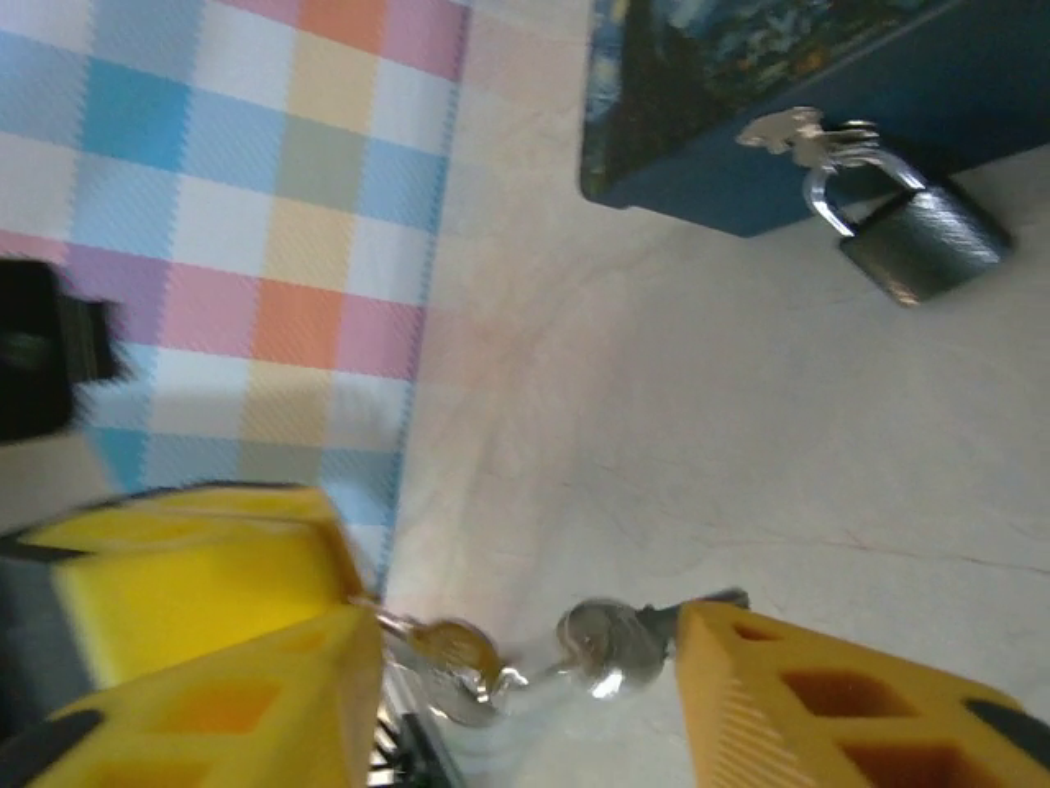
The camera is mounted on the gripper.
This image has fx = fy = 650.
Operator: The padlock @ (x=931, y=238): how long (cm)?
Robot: The maximum extent of the padlock @ (x=931, y=238) is roughly 4.9 cm.
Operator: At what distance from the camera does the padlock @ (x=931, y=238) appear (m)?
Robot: The range from the camera to the padlock @ (x=931, y=238) is 0.168 m.
